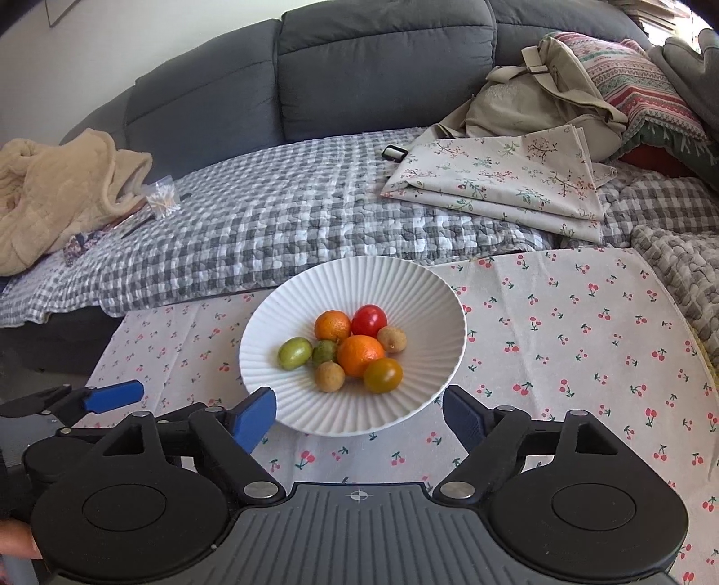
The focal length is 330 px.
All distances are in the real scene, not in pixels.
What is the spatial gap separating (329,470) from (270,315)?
17.2cm

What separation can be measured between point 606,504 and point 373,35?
3.104 ft

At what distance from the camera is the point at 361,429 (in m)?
0.23

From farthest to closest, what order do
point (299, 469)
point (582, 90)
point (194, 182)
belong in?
point (194, 182), point (582, 90), point (299, 469)

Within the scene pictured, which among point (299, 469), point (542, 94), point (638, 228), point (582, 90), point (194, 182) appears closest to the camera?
point (299, 469)

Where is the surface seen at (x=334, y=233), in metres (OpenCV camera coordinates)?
(-0.034, -0.101, 0.429)

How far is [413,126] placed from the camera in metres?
0.72

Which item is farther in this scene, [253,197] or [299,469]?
[253,197]

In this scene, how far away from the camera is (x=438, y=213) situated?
411mm

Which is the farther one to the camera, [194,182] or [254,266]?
[194,182]

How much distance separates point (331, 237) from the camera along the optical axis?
1.405 feet

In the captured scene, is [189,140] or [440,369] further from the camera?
[189,140]

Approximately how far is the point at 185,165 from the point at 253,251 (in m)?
0.66

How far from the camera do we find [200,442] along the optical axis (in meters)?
0.07

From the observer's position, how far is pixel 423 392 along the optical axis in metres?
0.25

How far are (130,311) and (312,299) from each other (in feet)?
1.24

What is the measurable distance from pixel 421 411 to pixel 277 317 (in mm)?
178

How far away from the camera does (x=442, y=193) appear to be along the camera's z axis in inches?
16.22

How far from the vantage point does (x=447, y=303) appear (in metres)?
0.31

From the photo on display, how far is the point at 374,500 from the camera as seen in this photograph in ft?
0.18

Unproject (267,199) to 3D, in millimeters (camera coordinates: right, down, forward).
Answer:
(-151, -182, 509)

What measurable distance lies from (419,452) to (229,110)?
3.132ft

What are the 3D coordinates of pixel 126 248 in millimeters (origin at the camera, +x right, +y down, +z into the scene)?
(-461, -124, 536)
